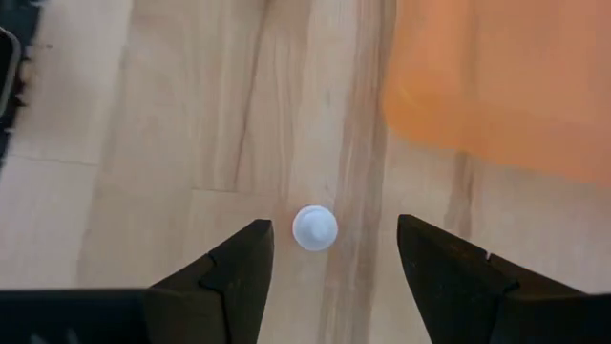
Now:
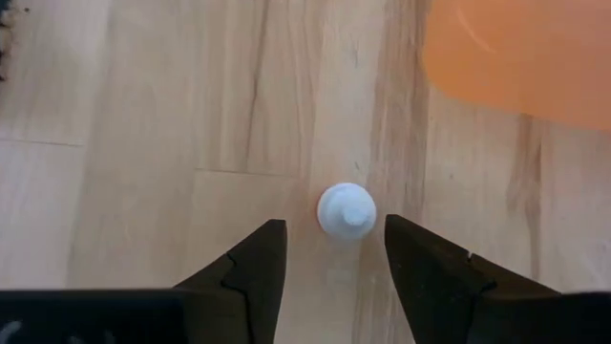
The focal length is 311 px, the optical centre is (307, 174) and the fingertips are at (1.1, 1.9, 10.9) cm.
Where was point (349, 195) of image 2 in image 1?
[317, 215]
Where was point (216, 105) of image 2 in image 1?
[211, 135]
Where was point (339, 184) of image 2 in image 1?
[310, 206]
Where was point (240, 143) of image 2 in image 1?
[230, 168]
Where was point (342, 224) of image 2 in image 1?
[311, 238]
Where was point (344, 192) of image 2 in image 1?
[314, 213]
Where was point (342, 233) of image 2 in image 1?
[311, 245]
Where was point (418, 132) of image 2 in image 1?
[377, 163]
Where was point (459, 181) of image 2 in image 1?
[408, 204]
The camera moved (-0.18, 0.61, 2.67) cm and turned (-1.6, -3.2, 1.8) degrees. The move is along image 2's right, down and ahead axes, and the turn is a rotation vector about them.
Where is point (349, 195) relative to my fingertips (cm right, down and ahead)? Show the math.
Match in image 1: (317, 215)
Lens distortion: small
With the camera's turn undone = (317, 215) rotated by (1.6, 3.2, -1.8) degrees = (336, 206)
Shift in x = 336 - 349 = -13 px
Pixels from centre = 336 - 307 = 29 px
Depth = (focal length * move right - pixels from centre * move ahead) / shift = (311 * (-0.18) - 29 * 2.67) / (-13) = (-55.98 - 77.43) / (-13) = -133.41 / (-13) = 10.3 cm
Right of the camera = (x - centre x) * depth / focal length = (349 - 307) * 10.3 / 311 = 1.4 cm
Down from the camera = (y - centre y) * depth / focal length = (195 - 174) * 10.3 / 311 = 0.7 cm
Offset = (right, down, depth) - fingertips = (1.4, 0.7, 10.3) - (1.1, 1.9, 10.9) = (0.3, -1.2, -0.6) cm
Between the fingers? maybe
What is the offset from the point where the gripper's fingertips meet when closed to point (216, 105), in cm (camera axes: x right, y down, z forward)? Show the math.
Match in image 1: (211, 135)
Lens distortion: small
With the camera's turn undone = (211, 135) rotated by (1.6, 3.2, -1.8) degrees = (228, 130)
Shift in y = 130 - 105 = 25 px
Pixels from centre = 130 - 174 = -44 px
Depth = (focal length * move down - pixels from centre * move ahead) / shift = (311 * 0.61 - (-44) * 2.67) / 25 = (189.71 - (-117.48)) / 25 = 307.19 / 25 = 12.3 cm
Right of the camera = (x - centre x) * depth / focal length = (216 - 307) * 12.3 / 311 = -3.6 cm
Down from the camera = (y - centre y) * depth / focal length = (105 - 174) * 12.3 / 311 = -2.7 cm
Offset = (right, down, depth) - fingertips = (-3.6, -2.7, 12.3) - (1.1, 1.9, 10.9) = (-4.7, -4.6, 1.4) cm
Between the fingers? no
